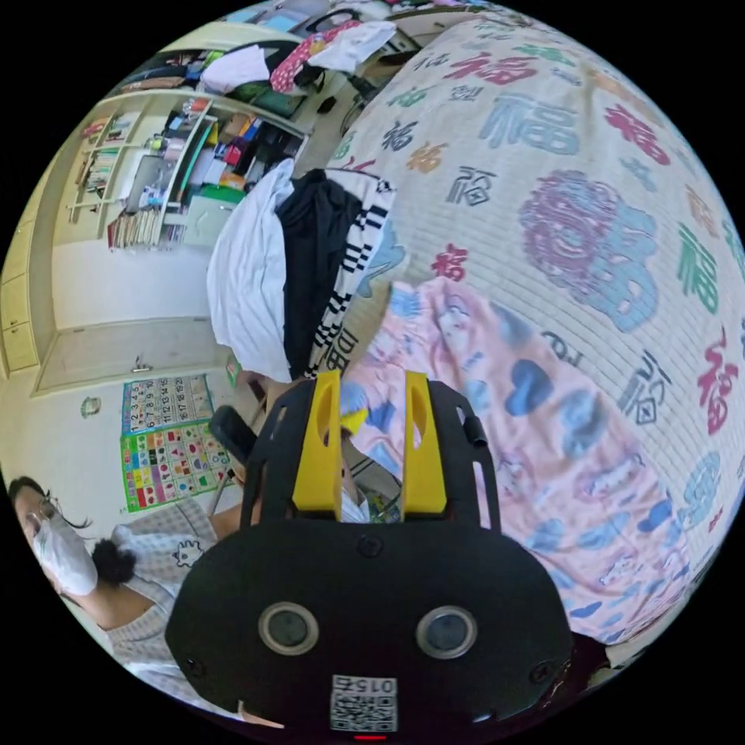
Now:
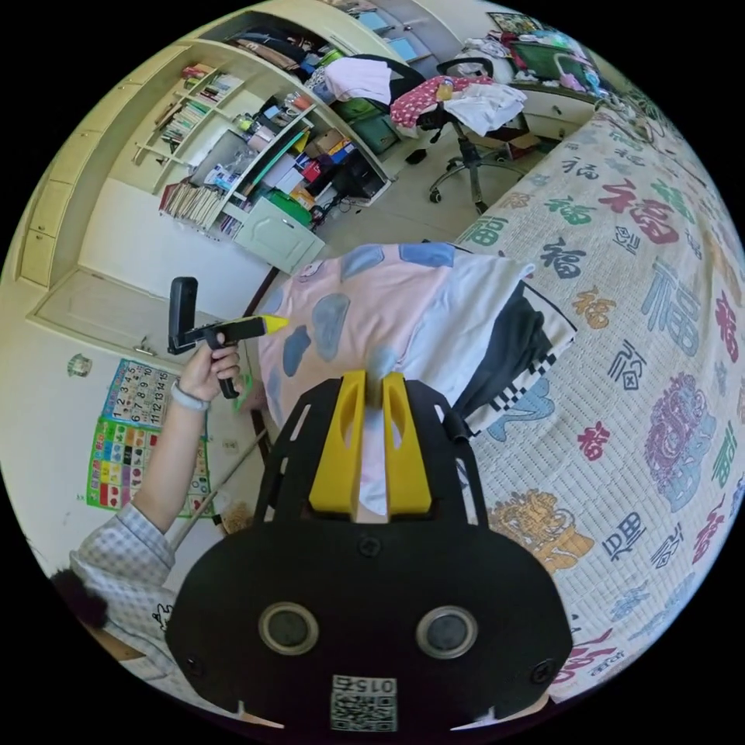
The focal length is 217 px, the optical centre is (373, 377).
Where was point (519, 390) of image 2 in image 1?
[363, 248]
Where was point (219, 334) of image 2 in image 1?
moved
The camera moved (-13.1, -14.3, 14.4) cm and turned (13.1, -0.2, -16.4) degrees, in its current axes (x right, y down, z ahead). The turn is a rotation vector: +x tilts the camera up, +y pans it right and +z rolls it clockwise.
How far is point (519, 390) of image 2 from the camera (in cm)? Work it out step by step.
Match in image 1: (363, 248)
Lens distortion: too large to triangulate
Estimated depth ~ 21.8 cm
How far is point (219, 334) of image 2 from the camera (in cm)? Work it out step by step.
Match in image 1: it moved, so can't triangulate
Estimated depth ~ 22.8 cm
